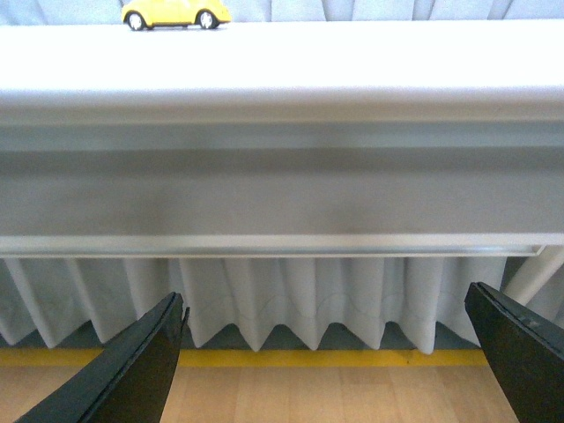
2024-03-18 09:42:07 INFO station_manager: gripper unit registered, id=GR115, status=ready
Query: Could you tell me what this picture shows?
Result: A small yellow toy car sits on a white surface with pale pleated curtains behind and below it, and two dark gripper fingers reach in at the bottom.
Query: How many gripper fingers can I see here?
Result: Two gripper fingers are visible.
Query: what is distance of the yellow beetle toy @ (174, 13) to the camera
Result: about 432 millimetres
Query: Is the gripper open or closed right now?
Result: The gripper is open.
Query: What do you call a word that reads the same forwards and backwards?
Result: It is called a palindrome.
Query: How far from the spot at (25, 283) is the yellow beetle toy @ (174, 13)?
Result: about 693 millimetres
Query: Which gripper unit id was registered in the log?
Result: GR115
